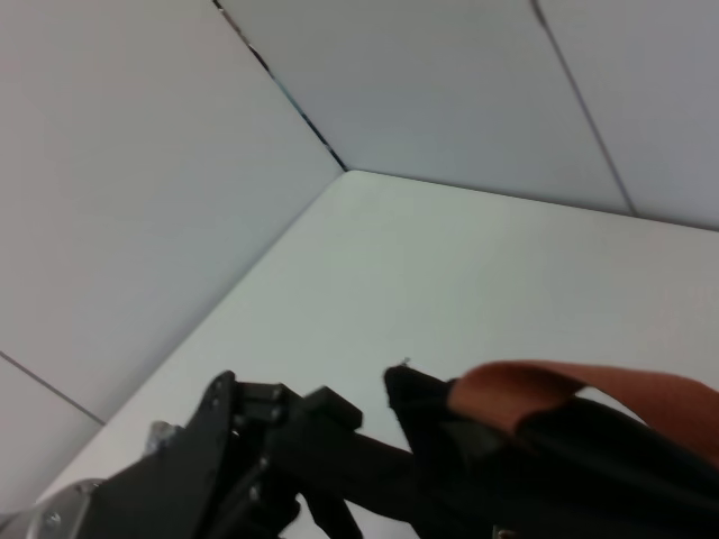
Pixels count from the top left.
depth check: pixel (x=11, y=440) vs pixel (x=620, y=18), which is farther Pixel (x=11, y=440)
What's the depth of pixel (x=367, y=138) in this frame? About 72.0 cm
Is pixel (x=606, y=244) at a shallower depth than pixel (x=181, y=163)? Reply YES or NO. YES
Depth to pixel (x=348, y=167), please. About 82.4 cm
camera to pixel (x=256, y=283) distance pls About 75.9 cm
